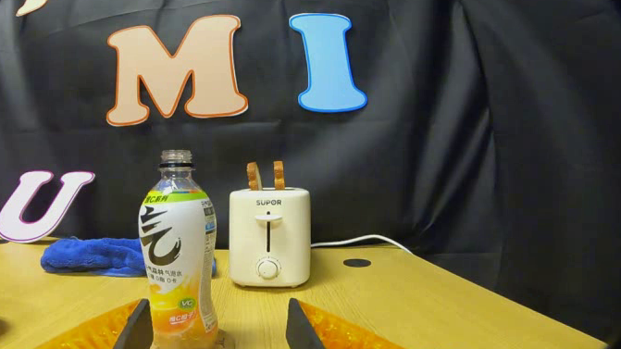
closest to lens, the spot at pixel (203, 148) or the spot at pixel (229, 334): spot at pixel (229, 334)
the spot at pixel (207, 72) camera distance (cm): 69.4
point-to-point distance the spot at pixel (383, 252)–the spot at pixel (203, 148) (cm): 51.6
